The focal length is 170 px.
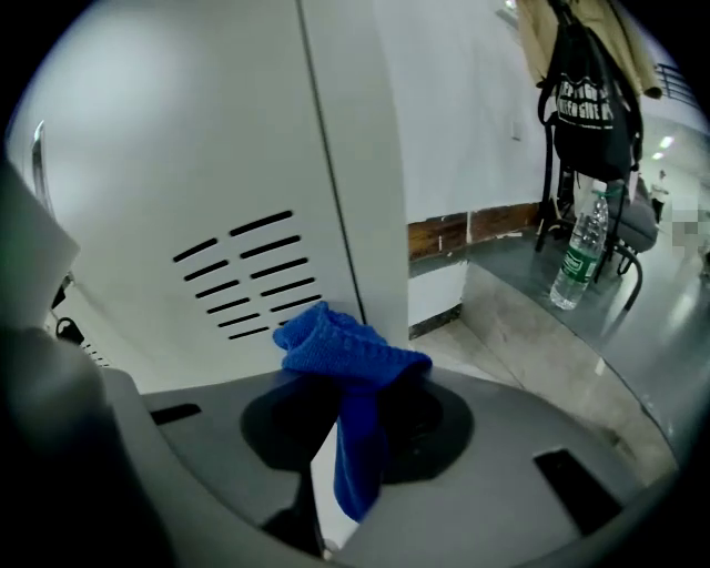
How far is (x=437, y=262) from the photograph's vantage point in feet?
1.984

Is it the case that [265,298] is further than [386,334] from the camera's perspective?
No

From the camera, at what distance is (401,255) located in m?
0.090

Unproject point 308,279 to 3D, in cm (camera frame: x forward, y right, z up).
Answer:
(8.4, -2.5, 0.0)

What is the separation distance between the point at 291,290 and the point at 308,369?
0.137ft

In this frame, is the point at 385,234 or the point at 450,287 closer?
the point at 385,234

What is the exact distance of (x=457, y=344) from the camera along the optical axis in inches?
23.93

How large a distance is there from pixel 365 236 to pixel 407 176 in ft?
1.737

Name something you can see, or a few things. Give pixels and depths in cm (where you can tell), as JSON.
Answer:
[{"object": "vent slats", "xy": [250, 277], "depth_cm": 7.4}, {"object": "cloth", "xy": [344, 348]}]

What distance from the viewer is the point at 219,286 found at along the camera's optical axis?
73mm

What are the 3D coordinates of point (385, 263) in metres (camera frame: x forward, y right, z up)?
(0.090, 0.015, 0.009)

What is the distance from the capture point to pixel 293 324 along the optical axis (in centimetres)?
9.4

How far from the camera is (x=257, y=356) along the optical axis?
10.1 centimetres

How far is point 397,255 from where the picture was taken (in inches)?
3.53

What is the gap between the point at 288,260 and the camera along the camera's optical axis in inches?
2.98

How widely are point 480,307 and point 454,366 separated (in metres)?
0.249

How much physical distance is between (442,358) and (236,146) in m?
0.739

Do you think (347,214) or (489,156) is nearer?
(347,214)
